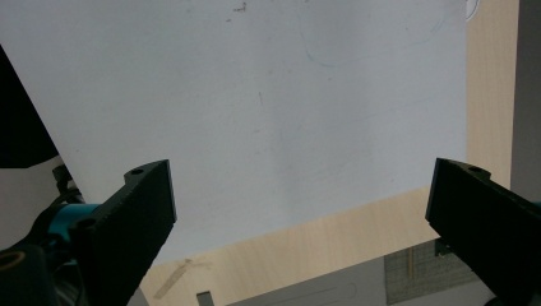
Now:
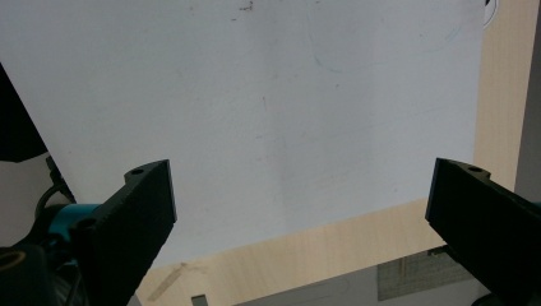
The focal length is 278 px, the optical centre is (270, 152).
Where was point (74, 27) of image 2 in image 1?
[81, 32]
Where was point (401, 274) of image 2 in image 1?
[408, 277]
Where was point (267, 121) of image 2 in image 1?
[264, 116]
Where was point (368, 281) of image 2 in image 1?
[376, 284]
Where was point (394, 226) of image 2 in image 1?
[394, 217]
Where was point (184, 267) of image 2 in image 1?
[188, 263]
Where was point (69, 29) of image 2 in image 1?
[76, 34]
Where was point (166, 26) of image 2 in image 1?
[166, 28]
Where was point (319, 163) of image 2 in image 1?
[316, 156]
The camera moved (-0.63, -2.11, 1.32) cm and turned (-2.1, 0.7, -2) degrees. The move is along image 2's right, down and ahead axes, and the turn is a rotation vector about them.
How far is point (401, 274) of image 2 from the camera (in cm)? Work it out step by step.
In image 1: (408, 277)
Lens distortion: small
With the camera's turn undone = (408, 277) rotated by (2.1, -0.7, 2) degrees = (397, 269)
Disparity in y = 269 - 274 = -5 px, too small to triangulate
Depth by eye ≈ 131.8 cm
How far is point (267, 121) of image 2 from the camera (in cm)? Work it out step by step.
In image 1: (264, 116)
Lens distortion: small
With the camera's turn undone = (264, 116) rotated by (2.1, -0.7, 2) degrees = (262, 105)
Disparity in y = 105 - 121 = -16 px
Pixels from centre = 105 - 152 = -47 px
Depth = (focal length · move down - pixels from centre · move ahead) / disparity = (278 · (-2.11) - (-47) · 1.32) / (-16) = (-586.58 - (-62.04)) / (-16) = -524.54 / (-16) = 32.8 cm
